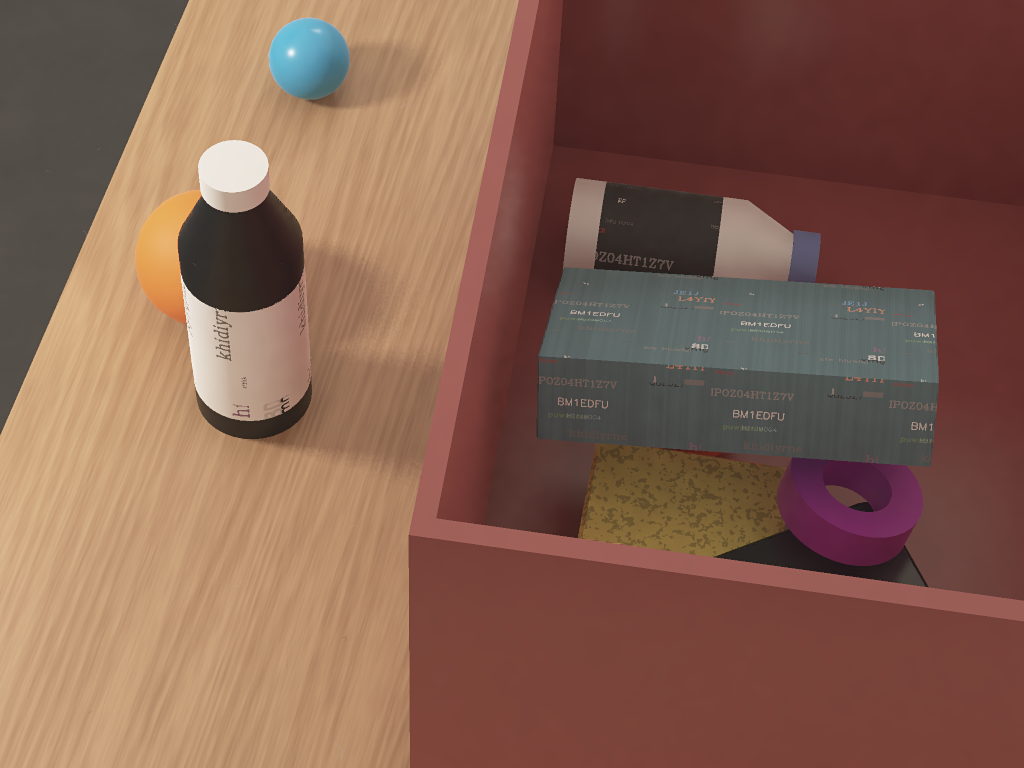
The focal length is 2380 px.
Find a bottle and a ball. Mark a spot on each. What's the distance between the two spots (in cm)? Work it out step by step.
Bottle: at (245, 297), depth ~ 104.7 cm
Ball: at (309, 58), depth ~ 123.3 cm
Gap in the image plane ~ 13.1 cm
Depth gap = 123.3 - 104.7 = 18.6 cm
Total distance = sqrt(gap in the image plane**2 + depth gap**2) = sqrt(13.1**2 + 18.6**2) = 22.8 cm
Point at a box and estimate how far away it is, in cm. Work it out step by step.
Location: (740, 366)
Edges: (539, 350), (938, 379)
Size in the image = sqrt((938 - 539)**2 + (379 - 350)**2) = 400 px
Physical size ~ 16.6 cm
Depth = focal length * physical size / size in the image = 2380 * 16.6 / 400 = 98.8 cm
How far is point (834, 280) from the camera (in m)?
1.20
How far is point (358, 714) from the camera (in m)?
1.05
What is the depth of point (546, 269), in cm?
119.7
